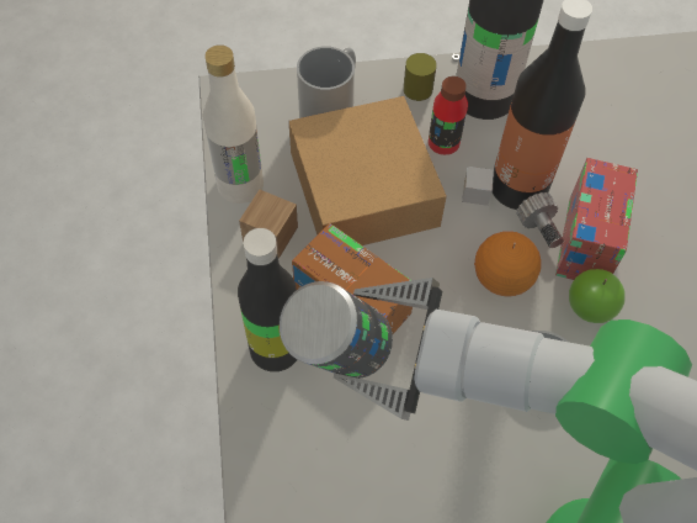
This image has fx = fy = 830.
<question>How far does the camera sit from the bottle at (265, 301)? (Unit: cm)</question>
<answer>About 81.5 centimetres</answer>
<question>How far does the camera sit from the cube at (271, 218)? (Unit: cm)</question>
<answer>About 99.3 centimetres</answer>
<question>How far does the camera sit from pixel (427, 42)? (Unit: cm)</question>
<answer>About 228.1 centimetres</answer>
